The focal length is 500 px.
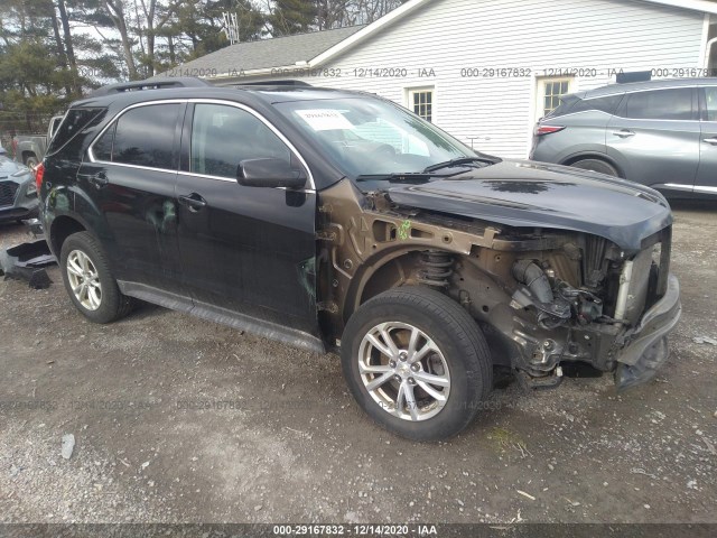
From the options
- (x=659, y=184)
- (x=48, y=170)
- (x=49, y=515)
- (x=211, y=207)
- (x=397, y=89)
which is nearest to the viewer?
(x=49, y=515)

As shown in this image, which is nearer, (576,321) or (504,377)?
(576,321)

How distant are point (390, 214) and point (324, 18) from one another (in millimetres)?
31135

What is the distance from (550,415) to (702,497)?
0.79m

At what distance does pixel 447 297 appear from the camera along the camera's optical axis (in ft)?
8.27

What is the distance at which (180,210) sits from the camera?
330cm

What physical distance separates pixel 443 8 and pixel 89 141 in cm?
1094

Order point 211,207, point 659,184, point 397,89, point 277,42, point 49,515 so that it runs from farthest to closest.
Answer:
point 277,42
point 397,89
point 659,184
point 211,207
point 49,515

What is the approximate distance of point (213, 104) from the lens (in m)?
3.22

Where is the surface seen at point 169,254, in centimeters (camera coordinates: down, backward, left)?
(-10, -350, 132)

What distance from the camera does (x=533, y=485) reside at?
7.77 ft

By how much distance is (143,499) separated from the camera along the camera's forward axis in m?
2.38

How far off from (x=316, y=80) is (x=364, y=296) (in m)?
13.7

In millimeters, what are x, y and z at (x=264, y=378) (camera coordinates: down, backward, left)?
(740, -3396, 634)

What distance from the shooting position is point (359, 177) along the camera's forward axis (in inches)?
111

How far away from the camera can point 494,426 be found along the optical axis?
9.15ft

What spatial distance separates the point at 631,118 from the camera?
725 centimetres

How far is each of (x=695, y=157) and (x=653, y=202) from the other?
512 cm

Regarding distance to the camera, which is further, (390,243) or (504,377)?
(504,377)

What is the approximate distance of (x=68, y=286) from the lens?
14.5 feet

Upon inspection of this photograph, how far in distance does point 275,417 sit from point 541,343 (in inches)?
61.8

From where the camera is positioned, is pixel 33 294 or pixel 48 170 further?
pixel 33 294

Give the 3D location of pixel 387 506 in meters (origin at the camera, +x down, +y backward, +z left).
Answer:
(1.08, -2.29, -0.13)
